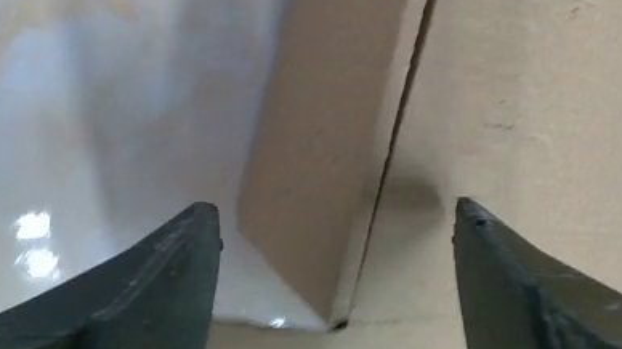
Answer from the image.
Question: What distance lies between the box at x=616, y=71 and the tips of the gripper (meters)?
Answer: 0.090 metres

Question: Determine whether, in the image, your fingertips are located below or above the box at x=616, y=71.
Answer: below

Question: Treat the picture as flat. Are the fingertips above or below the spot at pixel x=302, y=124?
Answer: below

